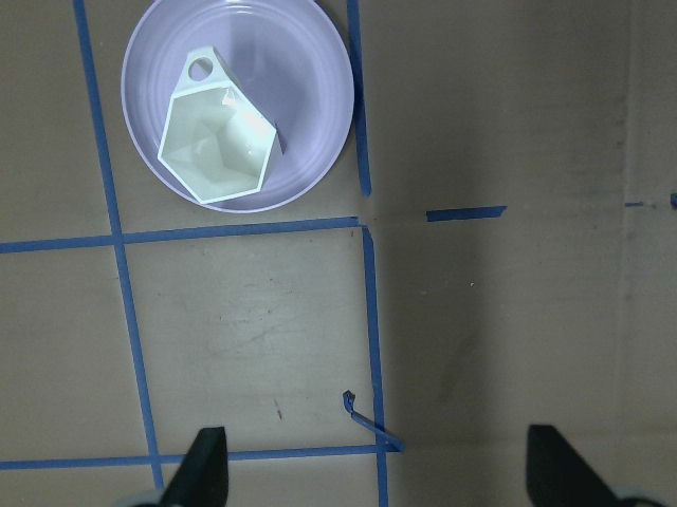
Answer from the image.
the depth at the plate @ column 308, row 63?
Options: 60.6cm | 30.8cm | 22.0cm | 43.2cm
43.2cm
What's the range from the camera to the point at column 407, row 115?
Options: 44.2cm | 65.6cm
44.2cm
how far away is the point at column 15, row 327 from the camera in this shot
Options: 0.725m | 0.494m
0.494m
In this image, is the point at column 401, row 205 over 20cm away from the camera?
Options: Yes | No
Yes
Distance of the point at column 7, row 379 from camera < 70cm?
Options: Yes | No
Yes
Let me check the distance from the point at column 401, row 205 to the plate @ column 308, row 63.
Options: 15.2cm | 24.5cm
15.2cm
